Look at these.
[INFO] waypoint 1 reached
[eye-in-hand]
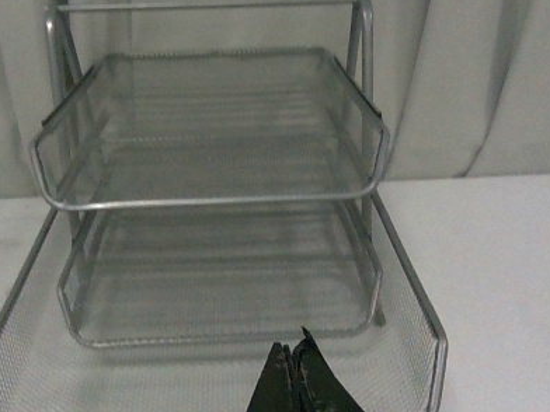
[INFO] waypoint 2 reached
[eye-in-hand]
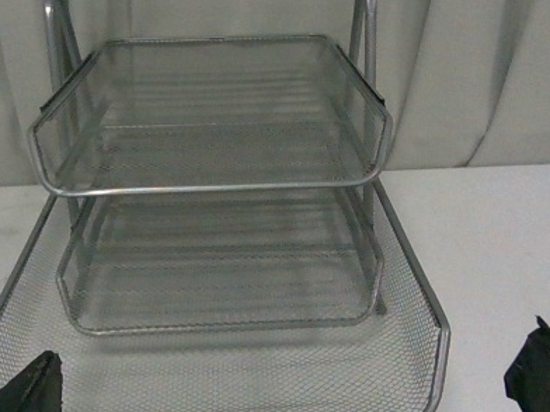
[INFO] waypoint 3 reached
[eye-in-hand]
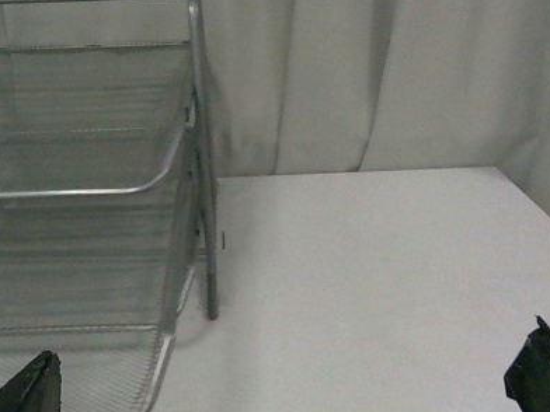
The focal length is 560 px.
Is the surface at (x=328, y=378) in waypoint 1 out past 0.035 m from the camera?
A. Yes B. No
A
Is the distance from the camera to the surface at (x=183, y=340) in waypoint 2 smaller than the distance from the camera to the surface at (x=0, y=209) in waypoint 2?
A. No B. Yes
B
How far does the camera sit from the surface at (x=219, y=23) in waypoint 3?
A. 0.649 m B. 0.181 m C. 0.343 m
A
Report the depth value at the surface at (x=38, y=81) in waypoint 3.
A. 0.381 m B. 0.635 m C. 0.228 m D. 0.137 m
B
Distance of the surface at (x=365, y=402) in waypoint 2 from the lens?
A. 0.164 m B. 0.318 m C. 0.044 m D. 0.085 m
B
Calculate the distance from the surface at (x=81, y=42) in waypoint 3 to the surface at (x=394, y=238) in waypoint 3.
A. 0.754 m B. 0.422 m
B
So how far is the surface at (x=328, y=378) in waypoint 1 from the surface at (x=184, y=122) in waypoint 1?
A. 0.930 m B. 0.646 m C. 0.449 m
B
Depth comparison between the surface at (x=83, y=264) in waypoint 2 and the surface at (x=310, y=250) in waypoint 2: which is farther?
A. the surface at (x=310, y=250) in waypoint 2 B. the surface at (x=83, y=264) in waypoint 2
A
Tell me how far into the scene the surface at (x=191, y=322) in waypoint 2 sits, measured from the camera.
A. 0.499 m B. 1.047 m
A
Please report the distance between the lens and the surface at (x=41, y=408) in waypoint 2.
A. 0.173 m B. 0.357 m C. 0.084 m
C
